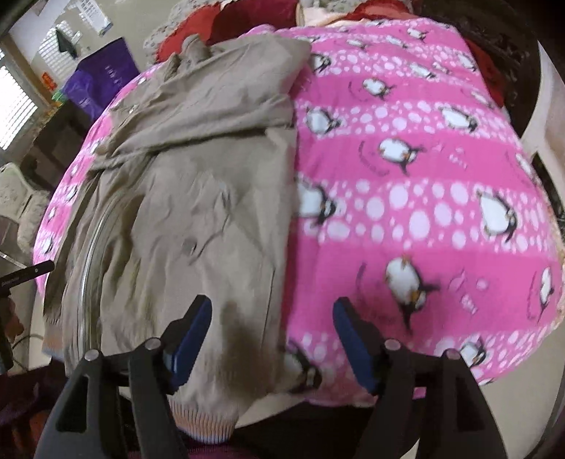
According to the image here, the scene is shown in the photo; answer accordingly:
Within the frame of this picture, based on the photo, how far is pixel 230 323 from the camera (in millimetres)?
134

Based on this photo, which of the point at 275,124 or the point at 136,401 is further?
the point at 275,124

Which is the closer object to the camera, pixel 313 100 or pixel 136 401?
pixel 136 401

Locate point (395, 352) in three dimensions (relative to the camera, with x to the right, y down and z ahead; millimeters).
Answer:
(43, 45, 67)

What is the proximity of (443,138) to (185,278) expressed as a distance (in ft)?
0.960

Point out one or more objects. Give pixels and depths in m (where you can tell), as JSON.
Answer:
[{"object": "ribbed hem", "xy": [205, 418]}, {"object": "purple bag", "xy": [101, 76]}, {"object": "blanket", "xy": [407, 210], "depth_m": 0.169}, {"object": "jacket", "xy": [207, 210], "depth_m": 0.187}]

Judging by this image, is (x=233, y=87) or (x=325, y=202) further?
(x=233, y=87)

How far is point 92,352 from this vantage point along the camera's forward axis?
0.054 metres

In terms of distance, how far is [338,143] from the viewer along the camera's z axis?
0.774ft

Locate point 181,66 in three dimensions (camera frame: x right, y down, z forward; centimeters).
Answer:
(-19.7, -33.5, 32.9)

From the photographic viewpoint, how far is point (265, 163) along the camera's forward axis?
210 millimetres

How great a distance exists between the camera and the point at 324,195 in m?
0.201

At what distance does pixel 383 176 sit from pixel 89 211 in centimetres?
42.5

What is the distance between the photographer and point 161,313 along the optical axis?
0.152 meters

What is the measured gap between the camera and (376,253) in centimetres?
16.7

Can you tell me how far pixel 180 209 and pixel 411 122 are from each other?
0.894 feet

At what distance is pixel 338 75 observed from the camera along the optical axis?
0.904 feet

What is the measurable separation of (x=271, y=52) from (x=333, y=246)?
0.280 m
